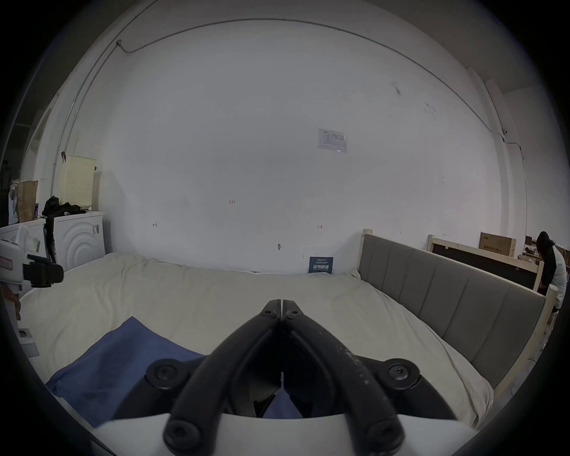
In camera coordinates, the spot at (236, 175) has a depth of 42 in.
In camera coordinates, the spot at (411, 129) has a depth of 44 in.
In camera coordinates, the spot at (366, 98) has a depth of 41 in.
In camera coordinates, the spot at (336, 230) has a depth of 45 in.
In camera coordinates, the spot at (368, 323) has a depth of 21 in.
In camera coordinates, the spot at (391, 150) has a depth of 44 in.
The distance from the camera to the spot at (413, 145) is 44 in.
